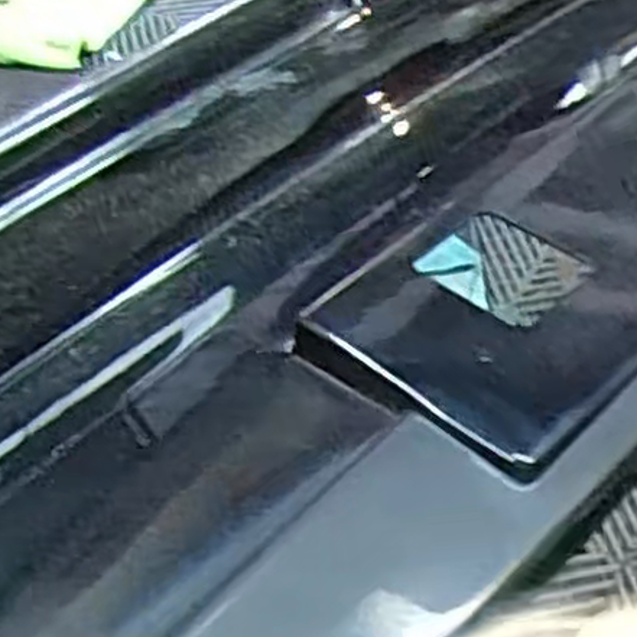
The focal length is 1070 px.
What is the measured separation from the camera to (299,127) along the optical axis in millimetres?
546

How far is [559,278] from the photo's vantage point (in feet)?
1.47

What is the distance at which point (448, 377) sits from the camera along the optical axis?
1.341 ft

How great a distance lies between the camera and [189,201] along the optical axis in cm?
51.5

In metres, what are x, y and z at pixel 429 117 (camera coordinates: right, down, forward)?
(0.061, -0.111, 0.592)

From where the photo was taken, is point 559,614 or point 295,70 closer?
point 559,614

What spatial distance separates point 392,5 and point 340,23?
0.134 feet

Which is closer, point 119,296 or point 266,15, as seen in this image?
point 119,296

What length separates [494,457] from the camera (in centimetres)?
39.0

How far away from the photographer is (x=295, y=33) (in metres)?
0.54

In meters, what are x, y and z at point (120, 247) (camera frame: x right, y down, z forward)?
(-0.091, -0.033, 0.492)

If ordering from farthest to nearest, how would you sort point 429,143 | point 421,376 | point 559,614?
point 429,143
point 421,376
point 559,614

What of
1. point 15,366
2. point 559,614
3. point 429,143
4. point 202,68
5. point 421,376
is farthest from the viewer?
point 429,143

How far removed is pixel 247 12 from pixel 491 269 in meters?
0.19

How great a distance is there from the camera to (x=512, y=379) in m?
0.41

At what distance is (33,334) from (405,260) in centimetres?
16.7

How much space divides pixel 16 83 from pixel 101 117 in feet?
2.56

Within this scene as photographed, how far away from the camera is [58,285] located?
0.48 metres

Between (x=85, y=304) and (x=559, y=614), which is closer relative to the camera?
(x=559, y=614)

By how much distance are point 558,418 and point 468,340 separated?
0.05 m

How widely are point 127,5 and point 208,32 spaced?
0.84 m

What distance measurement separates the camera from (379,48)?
1.887 feet

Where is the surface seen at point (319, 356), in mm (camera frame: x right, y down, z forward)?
(1, 15, 438)
